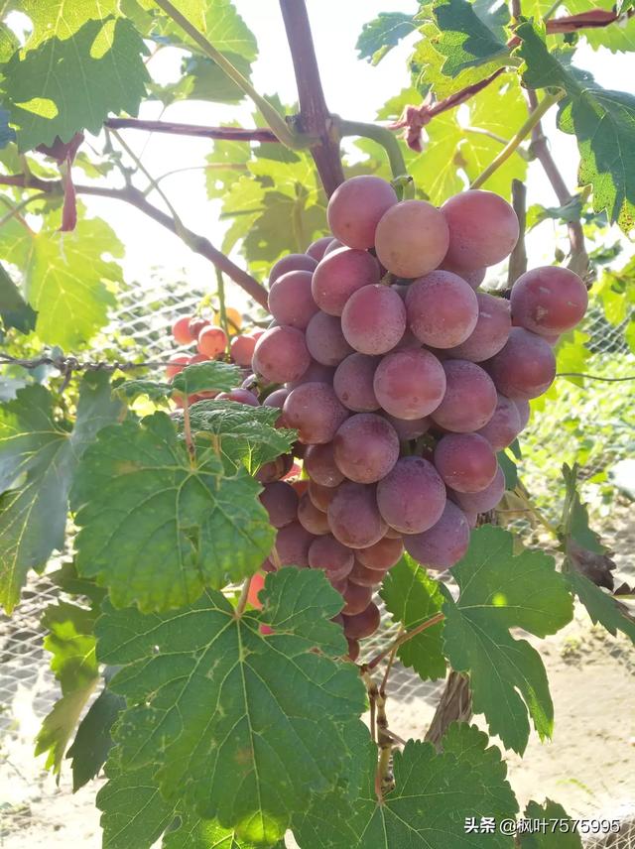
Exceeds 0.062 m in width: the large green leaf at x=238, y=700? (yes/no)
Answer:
Yes
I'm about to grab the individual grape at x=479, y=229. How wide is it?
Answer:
~0.022 m
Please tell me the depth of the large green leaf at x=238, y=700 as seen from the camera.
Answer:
~0.289 m
